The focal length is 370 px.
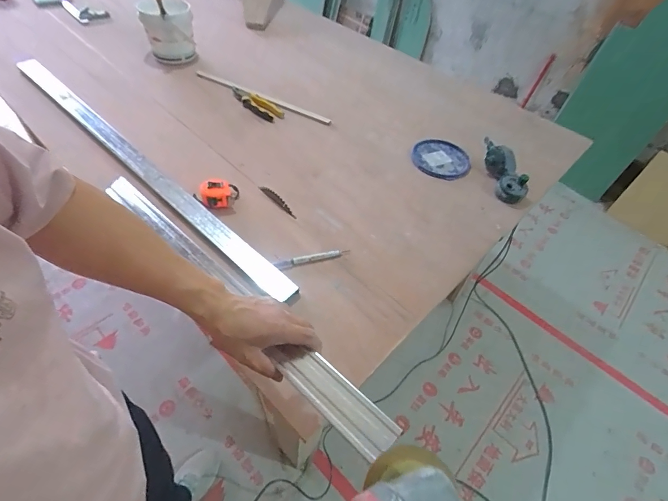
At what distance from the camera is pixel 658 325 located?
164.4 centimetres

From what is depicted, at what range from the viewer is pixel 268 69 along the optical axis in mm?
1259

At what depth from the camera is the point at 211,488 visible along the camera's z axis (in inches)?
43.23

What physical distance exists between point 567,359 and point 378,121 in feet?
3.977

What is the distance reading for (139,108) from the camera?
1020mm

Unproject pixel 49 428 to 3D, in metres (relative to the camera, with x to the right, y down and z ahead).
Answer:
(-0.197, 0.123, 0.251)

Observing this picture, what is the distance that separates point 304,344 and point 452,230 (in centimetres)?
49.6

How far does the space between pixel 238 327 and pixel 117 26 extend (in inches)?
53.80

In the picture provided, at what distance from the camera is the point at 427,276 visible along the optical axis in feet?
2.417

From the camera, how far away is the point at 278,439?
1193mm

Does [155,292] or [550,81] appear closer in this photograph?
[155,292]

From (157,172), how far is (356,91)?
0.661 meters

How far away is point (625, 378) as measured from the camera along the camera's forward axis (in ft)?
4.842

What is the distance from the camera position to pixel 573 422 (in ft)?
4.352

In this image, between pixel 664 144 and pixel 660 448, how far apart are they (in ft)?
5.460

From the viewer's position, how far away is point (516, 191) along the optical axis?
908 mm

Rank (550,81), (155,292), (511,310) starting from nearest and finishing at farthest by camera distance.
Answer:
(155,292), (511,310), (550,81)

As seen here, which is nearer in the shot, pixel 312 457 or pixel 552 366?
pixel 312 457

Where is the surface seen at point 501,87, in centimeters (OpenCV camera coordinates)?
(107.8, -104.2, 237.7)

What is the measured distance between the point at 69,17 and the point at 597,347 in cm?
240.4

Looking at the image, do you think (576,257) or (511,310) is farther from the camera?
(576,257)

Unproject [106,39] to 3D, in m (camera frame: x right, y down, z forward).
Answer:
(-0.759, -0.701, 1.234)

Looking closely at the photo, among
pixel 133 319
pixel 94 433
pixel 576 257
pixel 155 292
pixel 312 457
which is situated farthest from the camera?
pixel 576 257
